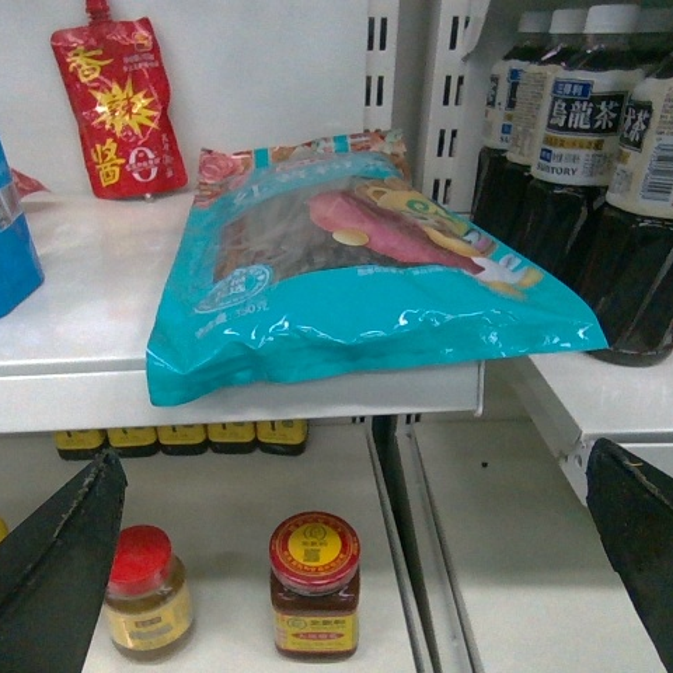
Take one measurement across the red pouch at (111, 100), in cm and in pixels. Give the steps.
True span ≈ 9.2 cm
Opposite edges: (73, 111), (168, 84)
Span in pixels = √((168 - 73)² + (111 - 84)²) = 99 px
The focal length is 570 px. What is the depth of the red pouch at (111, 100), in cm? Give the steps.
Depth = focal length × true span / span in pixels = 570 × 9.2 / 99 = 53.0 cm
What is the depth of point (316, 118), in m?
0.555
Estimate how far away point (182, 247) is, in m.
0.370
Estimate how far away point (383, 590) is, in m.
0.528
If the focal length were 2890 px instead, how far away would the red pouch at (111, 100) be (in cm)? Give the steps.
Depth = focal length × true span / span in pixels = 2890 × 9.2 / 99 = 268.6 cm
